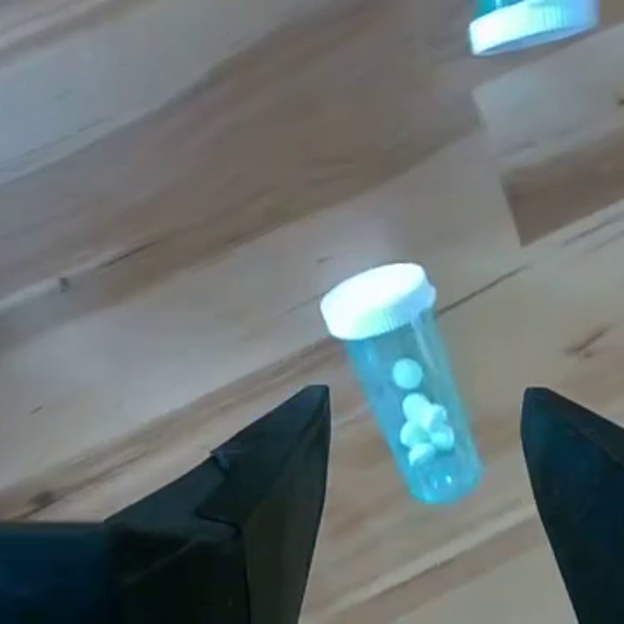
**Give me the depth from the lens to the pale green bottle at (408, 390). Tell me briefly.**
Roughly 0.154m.

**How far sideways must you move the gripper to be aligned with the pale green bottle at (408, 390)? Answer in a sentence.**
My estimate is 0.004m left.

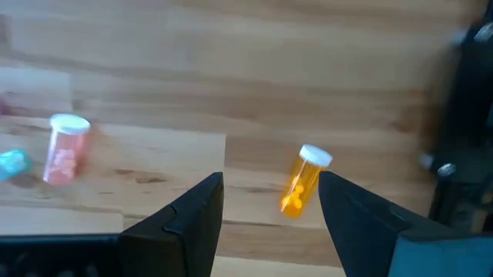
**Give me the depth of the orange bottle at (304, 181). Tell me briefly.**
Roughly 0.236m.

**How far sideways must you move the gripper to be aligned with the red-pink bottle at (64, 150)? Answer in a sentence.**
My estimate is 0.193m left.

